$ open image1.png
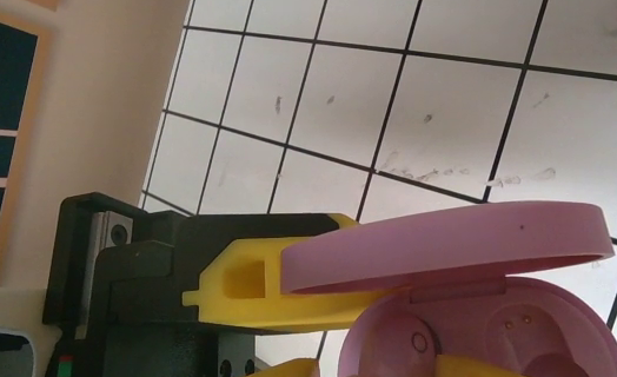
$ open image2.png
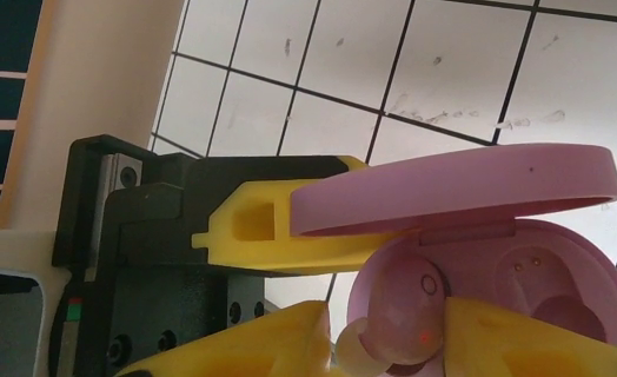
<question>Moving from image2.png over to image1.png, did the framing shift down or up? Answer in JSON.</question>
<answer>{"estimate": "up"}</answer>
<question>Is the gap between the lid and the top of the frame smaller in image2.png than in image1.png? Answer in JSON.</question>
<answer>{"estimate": "yes"}</answer>
